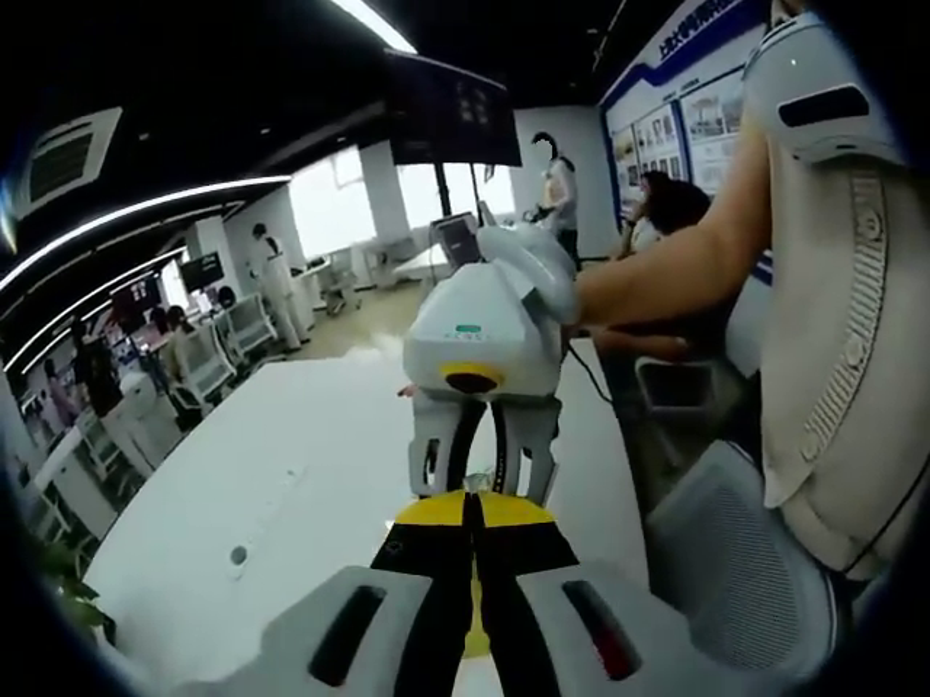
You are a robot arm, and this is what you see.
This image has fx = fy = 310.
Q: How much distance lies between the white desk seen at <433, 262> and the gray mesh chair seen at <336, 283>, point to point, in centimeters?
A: ~280.6 centimeters
